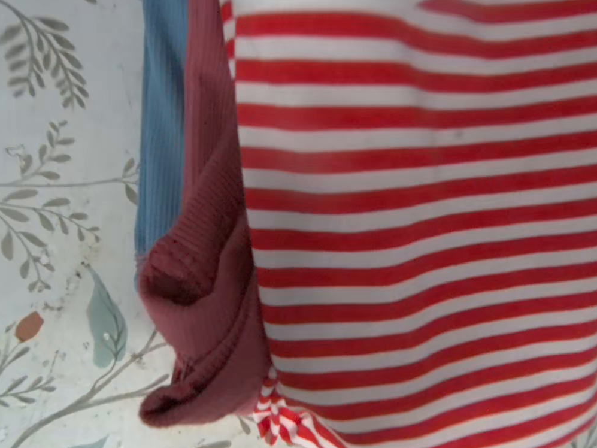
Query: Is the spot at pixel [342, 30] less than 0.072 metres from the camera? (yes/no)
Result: no
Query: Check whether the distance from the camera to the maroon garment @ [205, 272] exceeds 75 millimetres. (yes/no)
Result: yes
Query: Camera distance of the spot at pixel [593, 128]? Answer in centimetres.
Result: about 12.6 centimetres
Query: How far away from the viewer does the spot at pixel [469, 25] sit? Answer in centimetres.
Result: about 11.5 centimetres
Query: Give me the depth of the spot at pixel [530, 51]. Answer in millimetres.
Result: about 121 millimetres
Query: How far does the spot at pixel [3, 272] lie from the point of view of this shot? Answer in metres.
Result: about 0.126 metres
